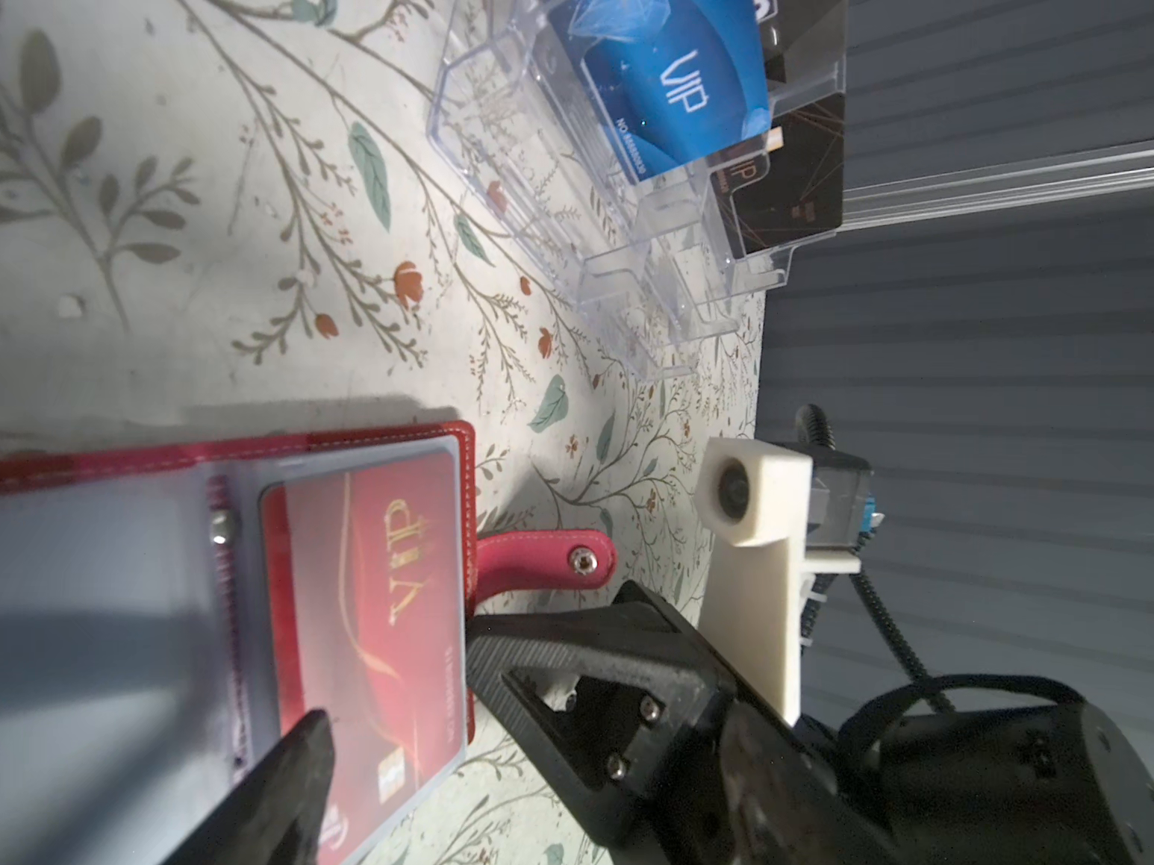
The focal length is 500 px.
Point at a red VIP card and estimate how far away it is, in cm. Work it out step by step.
Pixel: (363, 530)
Edges: (357, 469), (390, 821)
Apparent span = √((390 - 357)² + (821 - 469)²) = 354 px
Actual span ≈ 8.5 cm
Distance from the camera = focal length · actual span / apparent span = 500 · 8.5 / 354 = 12.0 cm
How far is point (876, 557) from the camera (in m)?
0.65
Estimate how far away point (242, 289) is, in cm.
10.4
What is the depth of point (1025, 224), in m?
0.61
